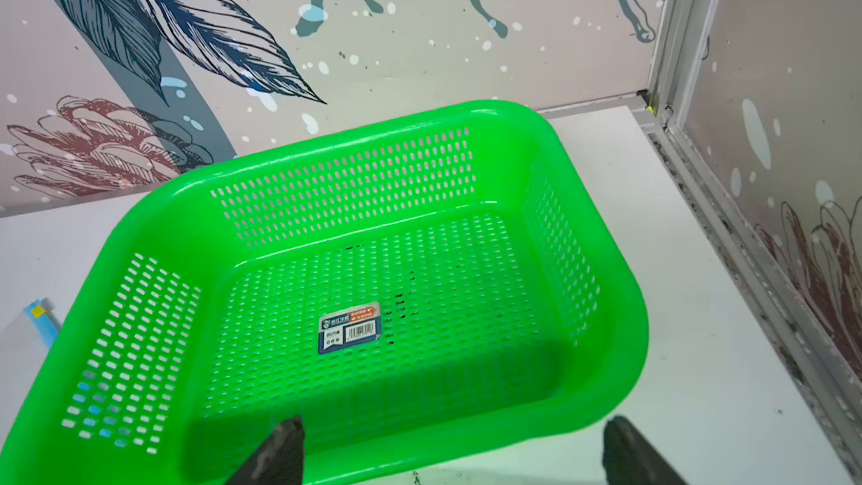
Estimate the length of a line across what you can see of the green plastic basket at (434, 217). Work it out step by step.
Real span: about 37.5 cm
Edges: (30, 390), (613, 241)
Apparent span = sqrt((613 - 30)^2 + (390 - 241)^2) = 602 px
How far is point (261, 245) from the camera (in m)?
0.41
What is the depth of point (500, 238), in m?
0.39
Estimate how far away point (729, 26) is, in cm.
40.0
